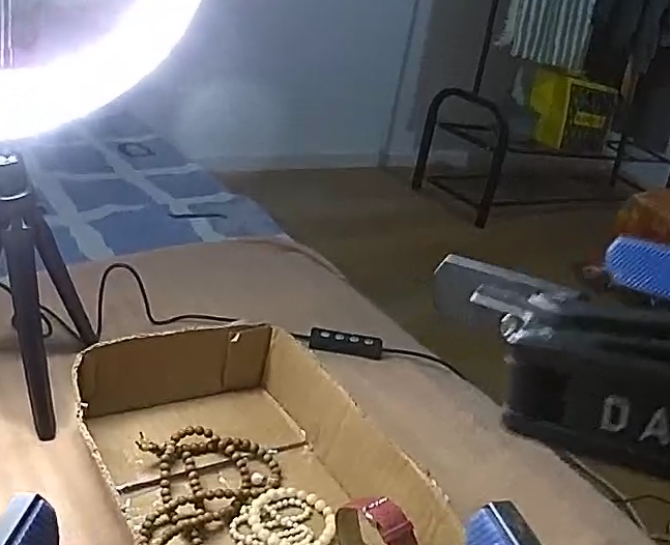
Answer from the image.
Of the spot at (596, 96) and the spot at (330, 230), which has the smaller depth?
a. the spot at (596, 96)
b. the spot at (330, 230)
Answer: b
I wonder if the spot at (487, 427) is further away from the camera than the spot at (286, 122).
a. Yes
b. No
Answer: b
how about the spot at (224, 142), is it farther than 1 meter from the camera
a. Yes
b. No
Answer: a
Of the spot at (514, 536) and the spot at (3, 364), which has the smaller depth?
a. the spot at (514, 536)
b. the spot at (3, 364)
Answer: a
